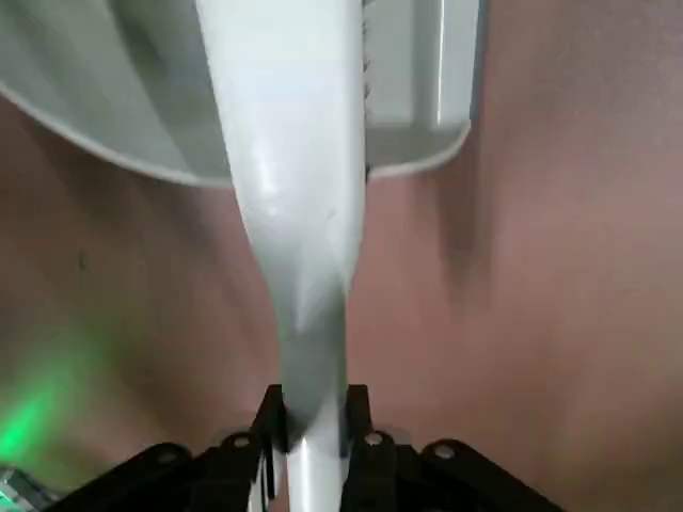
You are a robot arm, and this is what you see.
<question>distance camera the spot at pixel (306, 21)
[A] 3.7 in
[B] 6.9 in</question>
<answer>[A]</answer>
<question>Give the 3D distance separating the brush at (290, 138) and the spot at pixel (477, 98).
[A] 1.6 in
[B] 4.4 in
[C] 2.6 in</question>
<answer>[B]</answer>
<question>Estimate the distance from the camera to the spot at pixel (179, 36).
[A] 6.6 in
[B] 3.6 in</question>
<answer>[A]</answer>
